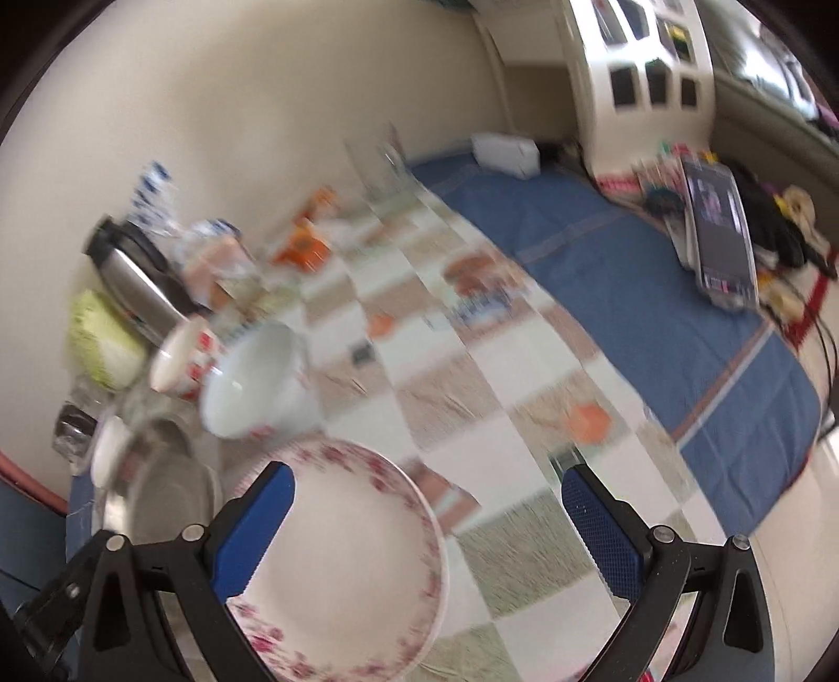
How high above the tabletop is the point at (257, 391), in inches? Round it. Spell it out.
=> One inch
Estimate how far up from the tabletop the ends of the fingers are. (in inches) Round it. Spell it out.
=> Three inches
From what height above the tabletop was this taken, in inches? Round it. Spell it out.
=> Eight inches
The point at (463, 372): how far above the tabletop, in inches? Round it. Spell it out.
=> Zero inches
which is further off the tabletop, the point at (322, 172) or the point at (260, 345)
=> The point at (322, 172)
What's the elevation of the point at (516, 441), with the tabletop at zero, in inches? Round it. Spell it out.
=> Zero inches
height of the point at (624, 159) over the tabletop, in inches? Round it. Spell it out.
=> One inch
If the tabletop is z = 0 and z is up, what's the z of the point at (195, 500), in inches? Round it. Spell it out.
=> One inch
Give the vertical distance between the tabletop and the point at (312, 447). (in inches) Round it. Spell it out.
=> One inch
